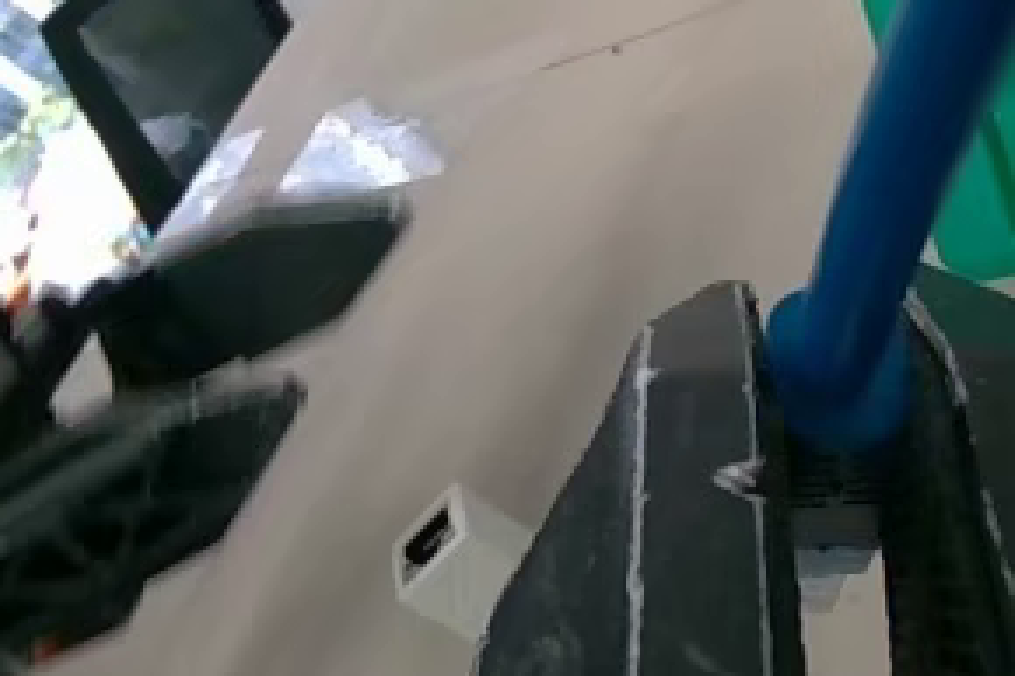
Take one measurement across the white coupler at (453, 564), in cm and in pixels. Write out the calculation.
Real size ≈ 2.6 cm
Opposite edges: (424, 619), (486, 506)
Size in pixels = √((486 − 424)² + (619 − 506)²) = 129 px
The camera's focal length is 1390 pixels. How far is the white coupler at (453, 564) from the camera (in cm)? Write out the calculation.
Distance = focal length × real size / size in pixels = 1390 × 2.6 / 129 = 28.0 cm
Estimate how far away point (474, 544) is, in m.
0.275
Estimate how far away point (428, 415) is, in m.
0.359
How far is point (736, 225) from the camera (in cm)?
31.4
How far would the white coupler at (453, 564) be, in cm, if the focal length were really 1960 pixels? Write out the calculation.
Distance = focal length × real size / size in pixels = 1960 × 2.6 / 129 = 39.5 cm
